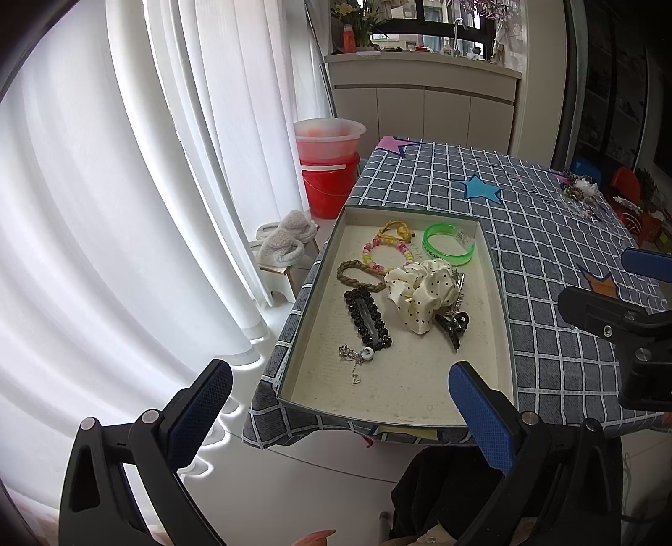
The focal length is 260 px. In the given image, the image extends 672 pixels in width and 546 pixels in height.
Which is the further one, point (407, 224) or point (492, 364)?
point (407, 224)

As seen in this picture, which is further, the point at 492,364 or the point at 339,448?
the point at 339,448

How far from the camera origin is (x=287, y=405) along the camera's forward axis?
202 millimetres

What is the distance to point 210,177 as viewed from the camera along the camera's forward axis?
22.82 inches

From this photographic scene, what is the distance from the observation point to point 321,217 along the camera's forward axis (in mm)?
1354

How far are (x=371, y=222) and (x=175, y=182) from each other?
0.429 meters

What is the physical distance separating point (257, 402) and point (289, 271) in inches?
27.51

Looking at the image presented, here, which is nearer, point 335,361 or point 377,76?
point 335,361

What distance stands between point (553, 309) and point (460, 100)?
1.512 meters

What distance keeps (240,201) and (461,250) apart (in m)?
0.760

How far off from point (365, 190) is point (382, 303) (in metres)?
0.270

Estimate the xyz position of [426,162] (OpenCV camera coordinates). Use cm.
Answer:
(21.4, -30.3, 55.4)

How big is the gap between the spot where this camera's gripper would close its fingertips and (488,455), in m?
0.087

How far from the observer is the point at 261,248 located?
0.866 m

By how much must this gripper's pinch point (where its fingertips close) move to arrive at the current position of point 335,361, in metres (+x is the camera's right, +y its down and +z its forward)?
(-0.003, 0.040, 0.124)

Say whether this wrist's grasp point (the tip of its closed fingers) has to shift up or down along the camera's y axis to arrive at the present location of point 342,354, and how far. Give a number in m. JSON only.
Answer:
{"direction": "down", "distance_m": 0.033}

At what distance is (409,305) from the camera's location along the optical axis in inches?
9.77

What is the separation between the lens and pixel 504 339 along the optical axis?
223 millimetres

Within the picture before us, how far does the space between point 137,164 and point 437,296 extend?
0.526 meters

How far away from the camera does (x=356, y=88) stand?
125.8 centimetres

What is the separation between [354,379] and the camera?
0.239 m

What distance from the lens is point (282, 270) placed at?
0.886 metres

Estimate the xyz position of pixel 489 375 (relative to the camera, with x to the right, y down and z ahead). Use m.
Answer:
(0.155, 0.090, 0.223)

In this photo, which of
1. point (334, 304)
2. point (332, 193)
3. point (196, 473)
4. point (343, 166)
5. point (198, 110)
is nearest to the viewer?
point (334, 304)

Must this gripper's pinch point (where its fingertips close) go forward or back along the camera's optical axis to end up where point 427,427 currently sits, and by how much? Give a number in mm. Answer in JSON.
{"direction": "forward", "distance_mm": 48}

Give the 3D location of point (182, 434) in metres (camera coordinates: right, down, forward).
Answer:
(-0.050, 0.047, 0.062)

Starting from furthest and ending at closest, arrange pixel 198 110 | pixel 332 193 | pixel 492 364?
pixel 332 193
pixel 198 110
pixel 492 364
